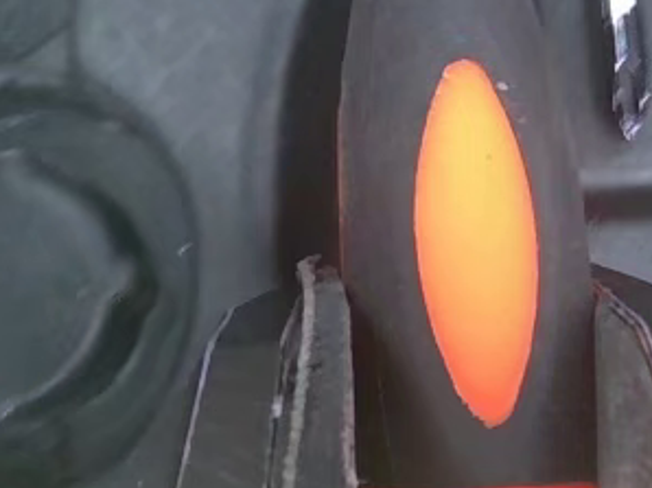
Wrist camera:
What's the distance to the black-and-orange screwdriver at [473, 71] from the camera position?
8.5 centimeters
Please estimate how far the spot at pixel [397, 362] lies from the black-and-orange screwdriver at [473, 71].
3.0 centimeters
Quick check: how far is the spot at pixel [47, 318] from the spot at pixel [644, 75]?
8.9 centimeters
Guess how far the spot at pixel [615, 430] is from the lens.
7.7 centimeters
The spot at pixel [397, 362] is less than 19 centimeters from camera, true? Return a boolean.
true
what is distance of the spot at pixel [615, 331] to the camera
7.7 centimeters
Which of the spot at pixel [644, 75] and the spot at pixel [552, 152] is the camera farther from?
the spot at pixel [644, 75]
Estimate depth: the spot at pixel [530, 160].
8.4 centimeters
